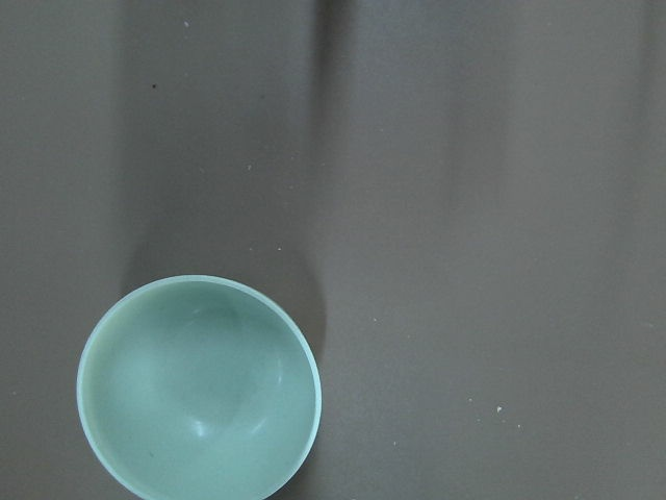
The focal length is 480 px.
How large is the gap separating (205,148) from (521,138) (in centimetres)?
19.9

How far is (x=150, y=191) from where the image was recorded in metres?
0.311

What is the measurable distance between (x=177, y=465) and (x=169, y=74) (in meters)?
0.243

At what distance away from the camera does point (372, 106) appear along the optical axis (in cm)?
30.1

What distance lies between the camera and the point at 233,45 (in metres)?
0.301

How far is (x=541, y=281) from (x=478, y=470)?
13.1 centimetres

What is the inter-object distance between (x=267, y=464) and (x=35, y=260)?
201 mm

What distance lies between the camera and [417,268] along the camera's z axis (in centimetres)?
30.8

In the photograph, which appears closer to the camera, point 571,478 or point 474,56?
point 474,56

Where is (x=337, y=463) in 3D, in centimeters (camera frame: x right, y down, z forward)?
(0.2, 14.4, 32.3)

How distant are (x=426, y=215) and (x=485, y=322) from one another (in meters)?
0.079

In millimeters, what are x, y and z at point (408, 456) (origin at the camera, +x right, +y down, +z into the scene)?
(49, 138, 319)

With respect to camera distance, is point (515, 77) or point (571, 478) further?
point (571, 478)

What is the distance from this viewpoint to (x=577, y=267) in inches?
11.99

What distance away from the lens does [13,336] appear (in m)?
0.323

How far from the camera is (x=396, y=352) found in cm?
31.4

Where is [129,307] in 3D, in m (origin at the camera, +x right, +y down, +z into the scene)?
(-0.113, 0.033, 0.265)

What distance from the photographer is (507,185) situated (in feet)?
0.989

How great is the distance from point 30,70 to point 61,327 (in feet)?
0.551

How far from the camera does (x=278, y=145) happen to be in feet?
1.000
